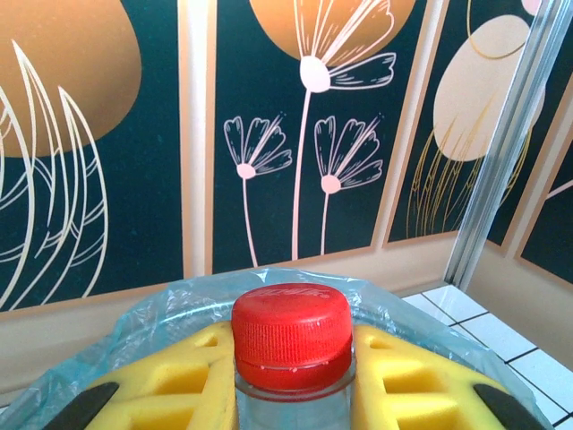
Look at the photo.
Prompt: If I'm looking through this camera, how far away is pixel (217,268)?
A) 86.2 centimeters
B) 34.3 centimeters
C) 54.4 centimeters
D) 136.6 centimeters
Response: C) 54.4 centimeters

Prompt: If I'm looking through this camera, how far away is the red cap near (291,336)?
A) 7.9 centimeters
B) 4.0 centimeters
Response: A) 7.9 centimeters

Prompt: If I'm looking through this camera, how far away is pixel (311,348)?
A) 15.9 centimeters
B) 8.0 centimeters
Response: B) 8.0 centimeters

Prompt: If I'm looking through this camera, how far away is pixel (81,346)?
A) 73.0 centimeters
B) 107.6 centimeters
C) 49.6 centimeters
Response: C) 49.6 centimeters

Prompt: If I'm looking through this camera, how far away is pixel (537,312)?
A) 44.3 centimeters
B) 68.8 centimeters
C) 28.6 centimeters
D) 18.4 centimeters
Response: B) 68.8 centimeters

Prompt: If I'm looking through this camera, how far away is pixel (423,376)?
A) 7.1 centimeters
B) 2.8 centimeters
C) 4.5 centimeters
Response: A) 7.1 centimeters

